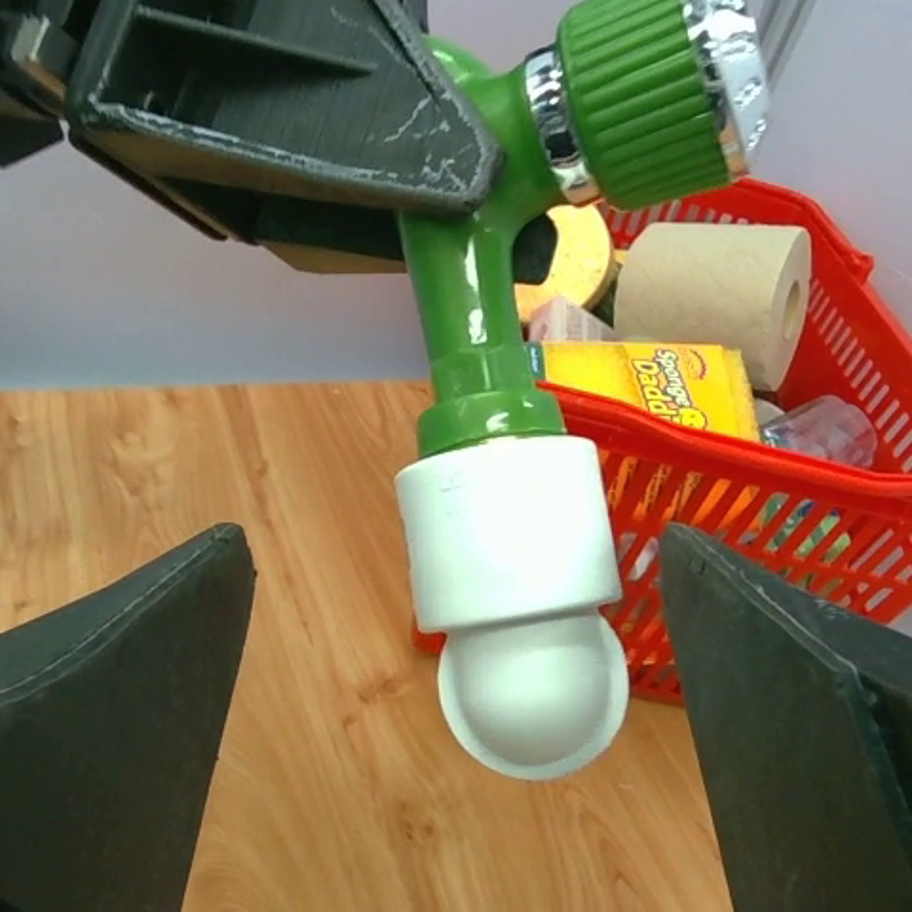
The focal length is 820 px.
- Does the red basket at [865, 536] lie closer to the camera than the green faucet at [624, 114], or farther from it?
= farther
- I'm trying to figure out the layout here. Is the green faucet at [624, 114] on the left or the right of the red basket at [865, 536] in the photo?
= left
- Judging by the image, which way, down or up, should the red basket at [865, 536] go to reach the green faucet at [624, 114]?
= up
